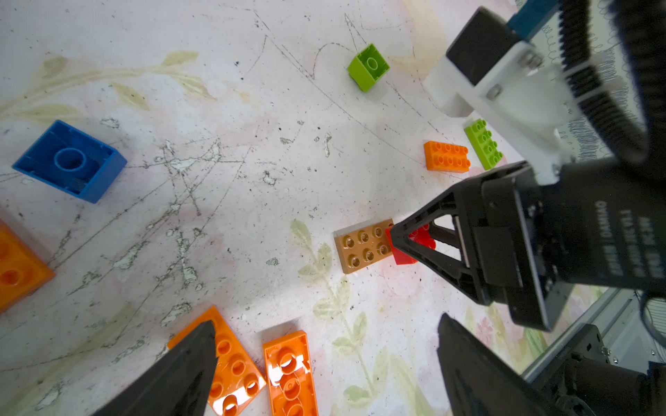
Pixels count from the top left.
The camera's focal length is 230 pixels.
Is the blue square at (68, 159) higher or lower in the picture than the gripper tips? higher
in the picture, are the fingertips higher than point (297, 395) yes
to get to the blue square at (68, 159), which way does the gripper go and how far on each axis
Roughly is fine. left 15 centimetres, up 5 centimetres and forward 7 centimetres
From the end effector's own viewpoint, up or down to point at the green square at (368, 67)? up
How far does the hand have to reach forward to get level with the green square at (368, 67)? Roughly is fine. 21 centimetres
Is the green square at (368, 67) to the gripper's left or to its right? right
